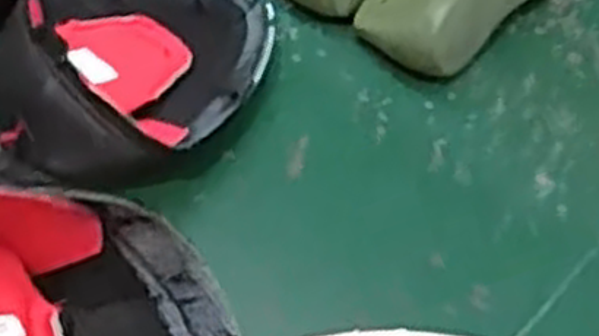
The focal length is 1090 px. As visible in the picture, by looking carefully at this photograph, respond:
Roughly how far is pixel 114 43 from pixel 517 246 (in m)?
0.32

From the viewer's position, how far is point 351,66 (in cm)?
84.7

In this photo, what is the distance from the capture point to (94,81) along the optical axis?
75.9 cm

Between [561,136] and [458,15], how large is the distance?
0.12 m

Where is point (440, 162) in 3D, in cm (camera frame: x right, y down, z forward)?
(10.0, -0.4, 78.1)

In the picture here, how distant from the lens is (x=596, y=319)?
689mm

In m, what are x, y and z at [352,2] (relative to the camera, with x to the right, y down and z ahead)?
(0.043, -0.132, 0.865)

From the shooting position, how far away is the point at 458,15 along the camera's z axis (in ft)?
2.66

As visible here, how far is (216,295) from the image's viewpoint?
1.227ft

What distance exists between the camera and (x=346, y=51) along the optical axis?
0.86 metres

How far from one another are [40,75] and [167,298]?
38.4 centimetres

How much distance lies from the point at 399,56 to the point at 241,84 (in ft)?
0.41

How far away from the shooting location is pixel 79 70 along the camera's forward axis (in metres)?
0.75

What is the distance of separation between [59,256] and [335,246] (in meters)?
0.37

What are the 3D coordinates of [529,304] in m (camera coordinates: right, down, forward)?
(0.142, 0.084, 0.689)

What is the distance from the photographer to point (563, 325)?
68.3 cm

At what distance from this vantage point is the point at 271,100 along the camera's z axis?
0.80 meters

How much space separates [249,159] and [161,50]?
11.5 centimetres
